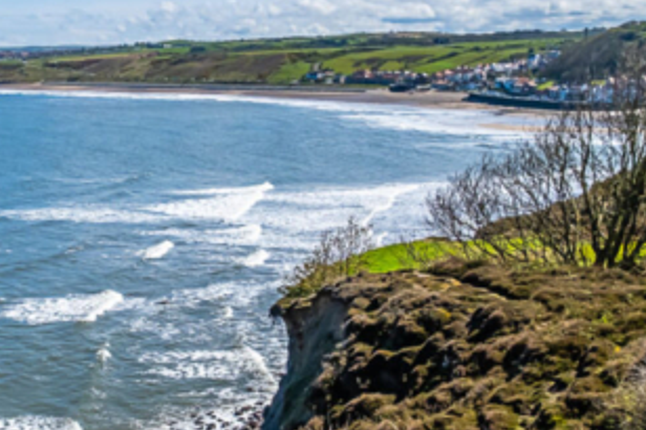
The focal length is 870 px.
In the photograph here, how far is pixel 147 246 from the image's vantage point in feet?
161

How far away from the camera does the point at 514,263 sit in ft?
69.5

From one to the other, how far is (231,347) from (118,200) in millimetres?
33117

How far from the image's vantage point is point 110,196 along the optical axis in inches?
2600

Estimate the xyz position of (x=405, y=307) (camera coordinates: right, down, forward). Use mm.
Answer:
(1322, 1521, 14530)

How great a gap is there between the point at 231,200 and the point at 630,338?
2194 inches

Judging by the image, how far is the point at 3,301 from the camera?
3744cm

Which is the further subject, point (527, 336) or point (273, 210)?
point (273, 210)

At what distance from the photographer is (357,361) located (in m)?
13.5

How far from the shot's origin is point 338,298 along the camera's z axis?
54.3 ft

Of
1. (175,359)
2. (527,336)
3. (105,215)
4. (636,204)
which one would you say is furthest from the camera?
(105,215)

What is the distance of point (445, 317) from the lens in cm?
1365

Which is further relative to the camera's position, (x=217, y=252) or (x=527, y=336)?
(x=217, y=252)

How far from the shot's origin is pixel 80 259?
149ft

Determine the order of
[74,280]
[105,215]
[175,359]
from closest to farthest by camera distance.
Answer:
[175,359] → [74,280] → [105,215]

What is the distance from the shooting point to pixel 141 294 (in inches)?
1576

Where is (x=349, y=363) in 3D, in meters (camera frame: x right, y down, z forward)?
(0.39, 2.34, 13.72)

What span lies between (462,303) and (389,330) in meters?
1.20

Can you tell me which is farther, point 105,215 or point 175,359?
point 105,215

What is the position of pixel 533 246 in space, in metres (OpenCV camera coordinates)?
(5.78, 0.92, 25.44)

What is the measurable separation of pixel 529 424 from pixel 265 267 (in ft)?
117

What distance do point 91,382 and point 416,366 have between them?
1921 centimetres

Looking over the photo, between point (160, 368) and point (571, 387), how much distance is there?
2310 centimetres
